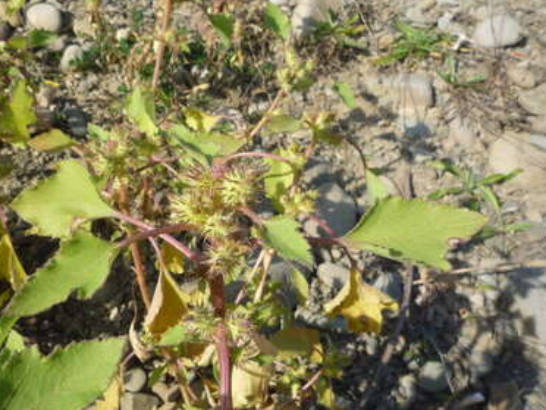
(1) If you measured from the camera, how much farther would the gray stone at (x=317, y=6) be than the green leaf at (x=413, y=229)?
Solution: roughly 383 millimeters
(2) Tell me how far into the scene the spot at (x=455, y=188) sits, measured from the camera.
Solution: roughly 583 millimeters
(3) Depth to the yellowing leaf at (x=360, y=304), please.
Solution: roughly 408 millimeters
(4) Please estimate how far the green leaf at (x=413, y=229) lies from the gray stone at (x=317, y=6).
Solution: roughly 450 millimeters
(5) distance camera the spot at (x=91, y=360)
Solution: roughly 316 millimeters
